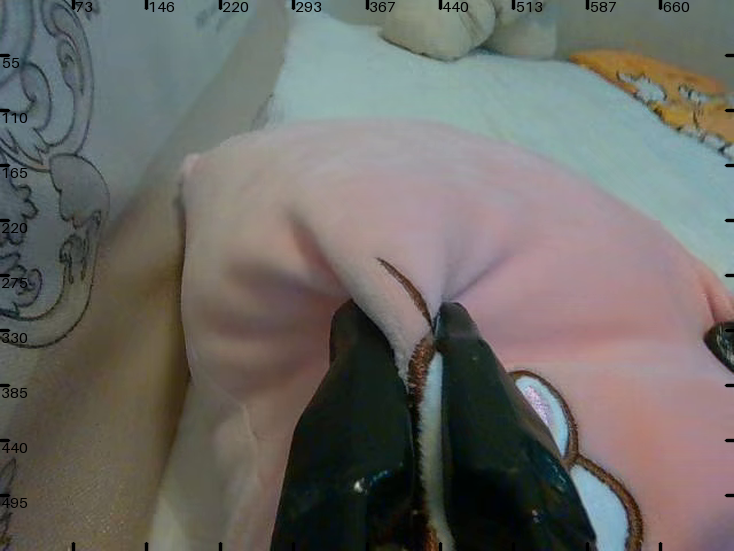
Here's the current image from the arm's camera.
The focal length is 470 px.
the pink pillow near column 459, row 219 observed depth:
12.1 cm.
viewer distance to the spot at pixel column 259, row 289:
12.6 cm.
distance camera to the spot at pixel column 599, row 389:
10.9 cm.
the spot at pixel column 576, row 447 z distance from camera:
9.3 cm.
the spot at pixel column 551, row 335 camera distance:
11.8 cm.
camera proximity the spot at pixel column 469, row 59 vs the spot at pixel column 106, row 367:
The spot at pixel column 106, row 367.
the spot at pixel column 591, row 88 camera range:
86.3 cm.
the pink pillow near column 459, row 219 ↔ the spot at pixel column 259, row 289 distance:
5.6 cm.
